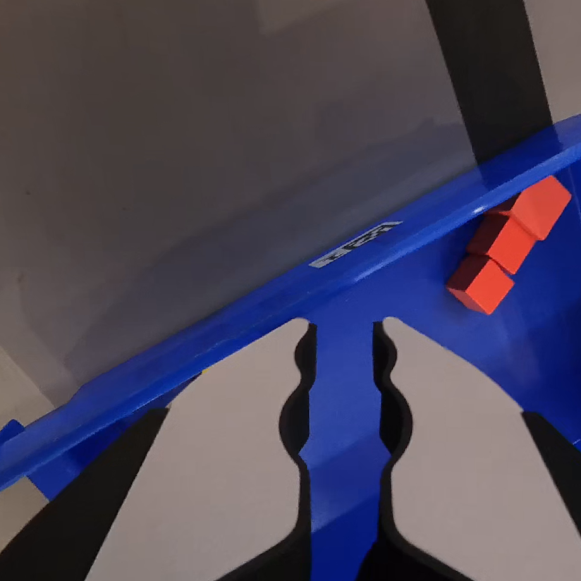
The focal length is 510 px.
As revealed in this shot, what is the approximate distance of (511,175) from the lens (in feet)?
0.515

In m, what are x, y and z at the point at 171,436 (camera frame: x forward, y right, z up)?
(0.088, -0.020, -0.026)

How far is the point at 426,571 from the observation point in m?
0.062

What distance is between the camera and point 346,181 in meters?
0.243

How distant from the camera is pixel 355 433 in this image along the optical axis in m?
0.262

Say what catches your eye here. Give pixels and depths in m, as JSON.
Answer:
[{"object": "pale table", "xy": [70, 145], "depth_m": 0.218}]

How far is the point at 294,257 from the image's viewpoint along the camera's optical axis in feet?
0.797

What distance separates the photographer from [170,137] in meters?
0.225

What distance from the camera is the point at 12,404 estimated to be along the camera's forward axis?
22.5cm

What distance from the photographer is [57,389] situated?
228 millimetres
